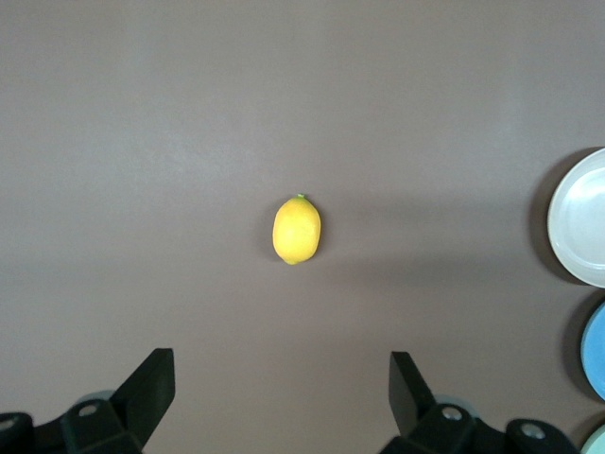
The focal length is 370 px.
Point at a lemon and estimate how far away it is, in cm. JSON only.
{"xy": [297, 227], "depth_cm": 46.4}
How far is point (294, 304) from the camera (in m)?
0.535
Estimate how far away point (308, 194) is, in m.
0.516
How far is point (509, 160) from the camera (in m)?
0.508
